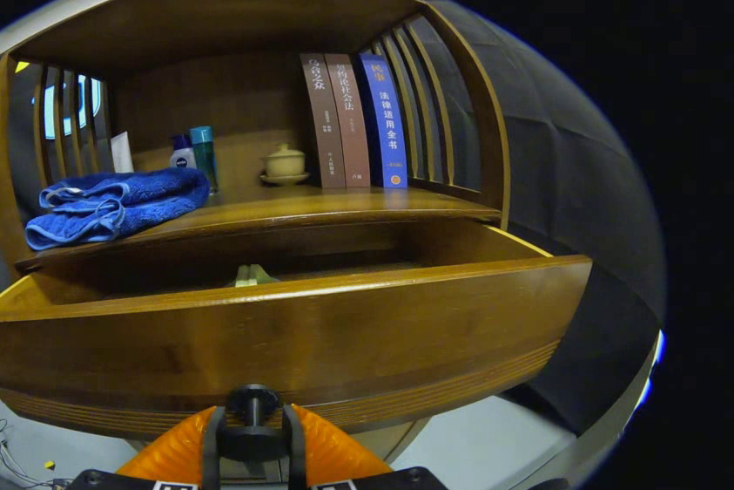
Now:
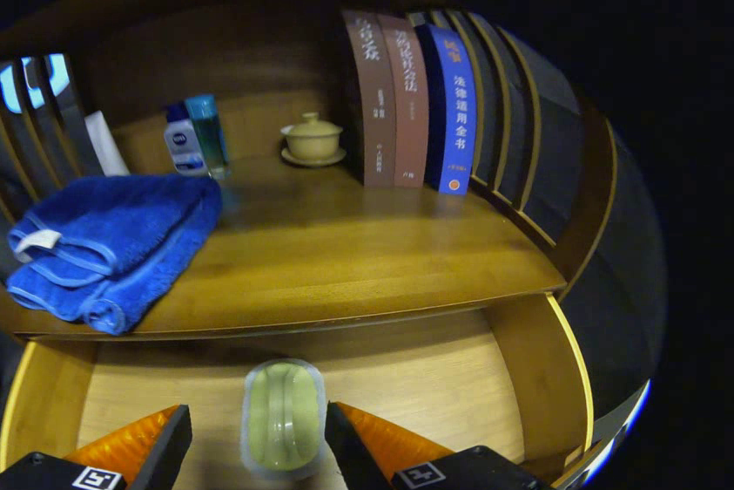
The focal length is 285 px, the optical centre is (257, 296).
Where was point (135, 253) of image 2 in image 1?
[143, 191]
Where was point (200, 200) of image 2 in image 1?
[194, 186]
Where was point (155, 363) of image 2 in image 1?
hidden
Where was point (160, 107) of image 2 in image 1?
[169, 138]
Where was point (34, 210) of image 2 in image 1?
[65, 179]
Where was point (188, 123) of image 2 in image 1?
[189, 149]
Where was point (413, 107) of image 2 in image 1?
[352, 122]
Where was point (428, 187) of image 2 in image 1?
[375, 186]
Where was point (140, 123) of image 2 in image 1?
[153, 151]
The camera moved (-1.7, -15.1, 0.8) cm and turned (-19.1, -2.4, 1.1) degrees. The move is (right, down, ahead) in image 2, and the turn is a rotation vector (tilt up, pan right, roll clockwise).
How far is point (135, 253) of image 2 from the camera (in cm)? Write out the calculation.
In image 1: (143, 191)
Lens distortion: too large to triangulate
Depth ~ 18.6 cm
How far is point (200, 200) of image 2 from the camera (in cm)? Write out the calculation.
In image 1: (194, 186)
Lens distortion: too large to triangulate
Depth ~ 24.2 cm
